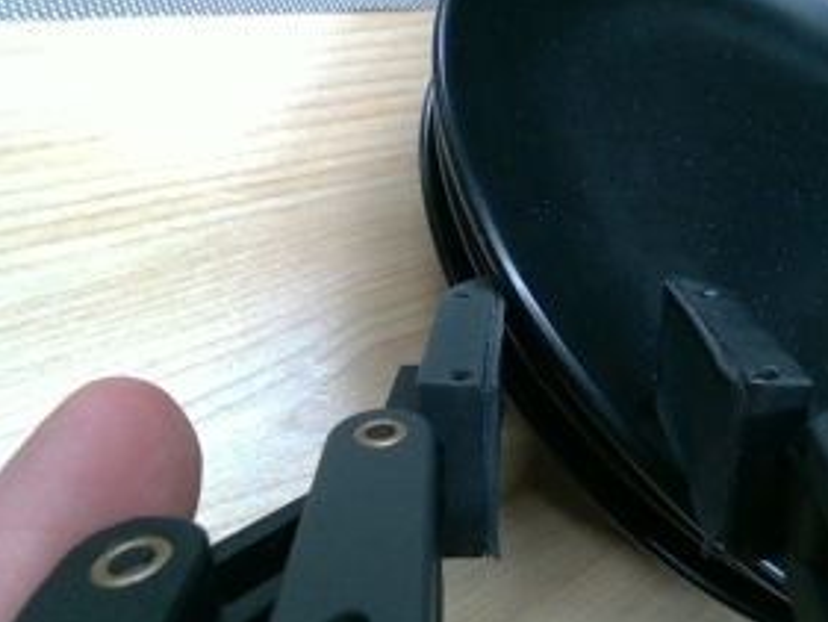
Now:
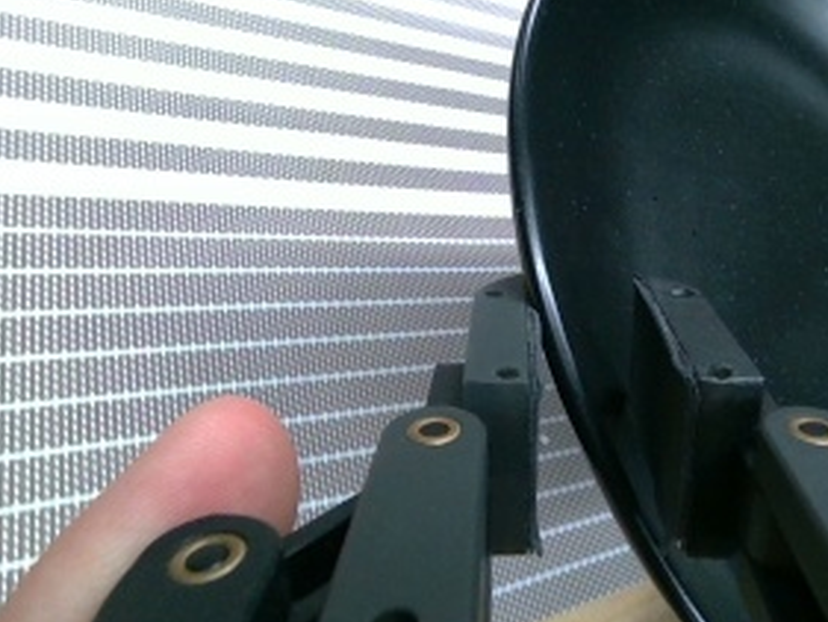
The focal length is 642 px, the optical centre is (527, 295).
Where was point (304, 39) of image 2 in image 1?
out of view
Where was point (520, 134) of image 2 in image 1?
moved
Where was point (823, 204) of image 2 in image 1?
moved
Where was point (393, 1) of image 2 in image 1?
out of view
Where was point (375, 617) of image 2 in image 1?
on the gripper
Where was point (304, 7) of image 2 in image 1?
out of view
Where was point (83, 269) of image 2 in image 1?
out of view
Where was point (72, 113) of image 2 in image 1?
out of view
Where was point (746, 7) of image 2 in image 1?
moved
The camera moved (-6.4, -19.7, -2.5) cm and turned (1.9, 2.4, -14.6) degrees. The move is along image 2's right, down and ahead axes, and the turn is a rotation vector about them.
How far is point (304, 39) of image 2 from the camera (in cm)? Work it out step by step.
In image 1: out of view, so can't triangulate
Depth by eye ≈ 26.1 cm
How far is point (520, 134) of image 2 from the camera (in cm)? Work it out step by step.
In image 1: it moved, so can't triangulate
Depth by eye ≈ 10.5 cm
